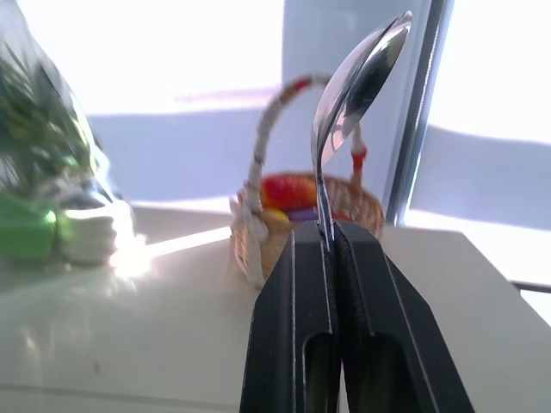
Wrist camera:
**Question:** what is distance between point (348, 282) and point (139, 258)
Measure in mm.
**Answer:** 474mm

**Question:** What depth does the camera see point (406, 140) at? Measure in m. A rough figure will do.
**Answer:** 0.85m

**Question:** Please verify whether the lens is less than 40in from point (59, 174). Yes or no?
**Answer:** yes

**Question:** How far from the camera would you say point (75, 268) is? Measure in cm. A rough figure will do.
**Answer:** 46cm

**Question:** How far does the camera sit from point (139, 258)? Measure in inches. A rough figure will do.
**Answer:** 19in

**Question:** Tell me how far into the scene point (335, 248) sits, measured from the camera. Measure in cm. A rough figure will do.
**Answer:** 8cm

